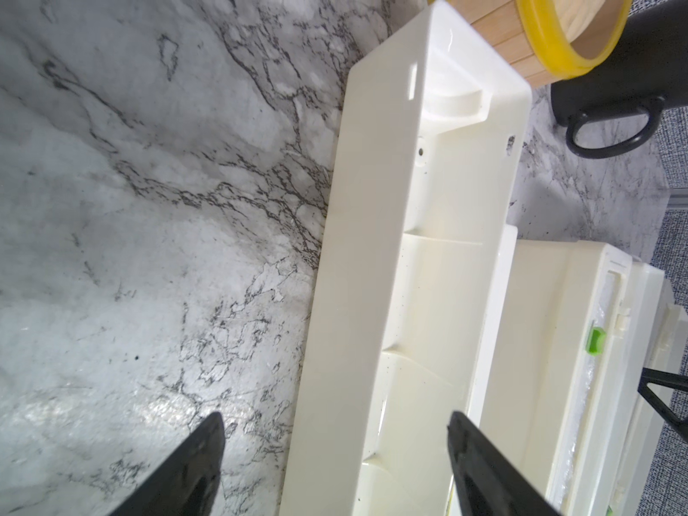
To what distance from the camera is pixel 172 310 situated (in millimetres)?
135

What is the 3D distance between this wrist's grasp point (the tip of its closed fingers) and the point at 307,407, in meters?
0.083

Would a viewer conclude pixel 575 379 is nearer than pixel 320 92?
No

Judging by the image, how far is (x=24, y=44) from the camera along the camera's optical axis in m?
0.097

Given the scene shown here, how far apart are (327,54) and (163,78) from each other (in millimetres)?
87

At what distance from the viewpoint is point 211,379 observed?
150 millimetres

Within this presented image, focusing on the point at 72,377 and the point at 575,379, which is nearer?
the point at 72,377

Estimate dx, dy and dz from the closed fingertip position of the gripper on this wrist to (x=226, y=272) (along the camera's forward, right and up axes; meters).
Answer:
(0.053, -0.057, 0.045)

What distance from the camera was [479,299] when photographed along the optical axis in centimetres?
17.0

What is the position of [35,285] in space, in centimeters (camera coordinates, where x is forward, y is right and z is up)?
(10.6, -12.0, -1.0)

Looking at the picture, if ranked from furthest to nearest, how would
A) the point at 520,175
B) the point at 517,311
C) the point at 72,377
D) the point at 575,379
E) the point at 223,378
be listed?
the point at 520,175
the point at 517,311
the point at 575,379
the point at 223,378
the point at 72,377

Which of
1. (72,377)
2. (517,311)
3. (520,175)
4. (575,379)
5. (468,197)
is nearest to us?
(72,377)

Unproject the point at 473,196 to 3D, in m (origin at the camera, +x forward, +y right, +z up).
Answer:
(0.183, 0.079, 0.035)

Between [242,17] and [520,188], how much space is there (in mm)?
280

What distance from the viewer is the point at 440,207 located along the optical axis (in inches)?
7.97

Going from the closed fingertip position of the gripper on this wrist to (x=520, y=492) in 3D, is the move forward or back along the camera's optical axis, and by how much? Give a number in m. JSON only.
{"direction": "back", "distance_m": 0.026}

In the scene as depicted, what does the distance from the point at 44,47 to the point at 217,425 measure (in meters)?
0.138

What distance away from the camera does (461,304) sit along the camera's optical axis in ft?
0.585

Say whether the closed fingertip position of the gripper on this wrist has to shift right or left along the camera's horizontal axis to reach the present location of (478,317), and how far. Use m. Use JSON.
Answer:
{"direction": "right", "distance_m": 0.081}

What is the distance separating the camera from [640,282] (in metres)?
0.299

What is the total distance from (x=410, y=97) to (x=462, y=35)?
1.57 inches

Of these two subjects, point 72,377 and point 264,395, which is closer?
point 72,377

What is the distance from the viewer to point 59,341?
112 mm

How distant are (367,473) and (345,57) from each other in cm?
27.4

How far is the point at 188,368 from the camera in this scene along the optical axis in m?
0.143

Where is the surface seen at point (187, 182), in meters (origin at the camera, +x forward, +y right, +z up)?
(0.132, -0.073, 0.033)
